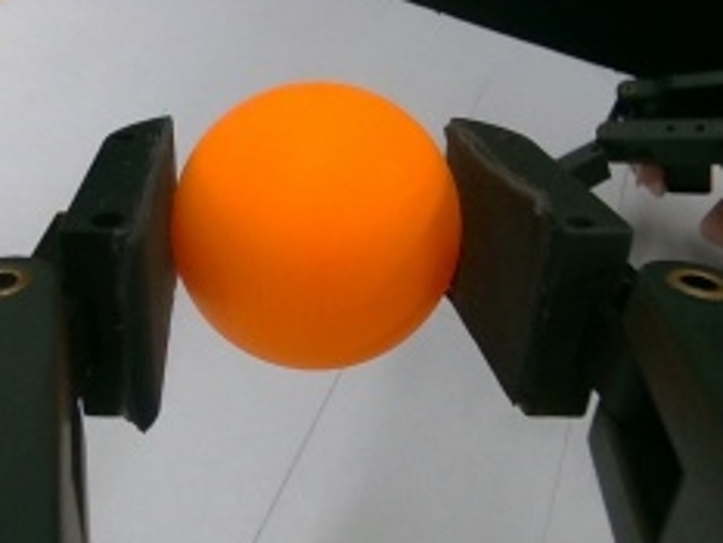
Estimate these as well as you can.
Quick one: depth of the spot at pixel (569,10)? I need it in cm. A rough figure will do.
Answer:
It's about 97 cm away.
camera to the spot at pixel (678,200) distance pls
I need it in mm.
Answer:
I'd say 402 mm.
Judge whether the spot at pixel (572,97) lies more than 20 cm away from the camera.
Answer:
Yep
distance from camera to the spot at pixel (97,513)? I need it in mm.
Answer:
228 mm or so.
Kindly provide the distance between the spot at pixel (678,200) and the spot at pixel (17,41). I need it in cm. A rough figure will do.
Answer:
I get 40 cm.
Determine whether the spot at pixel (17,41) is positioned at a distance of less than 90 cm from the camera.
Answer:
Yep
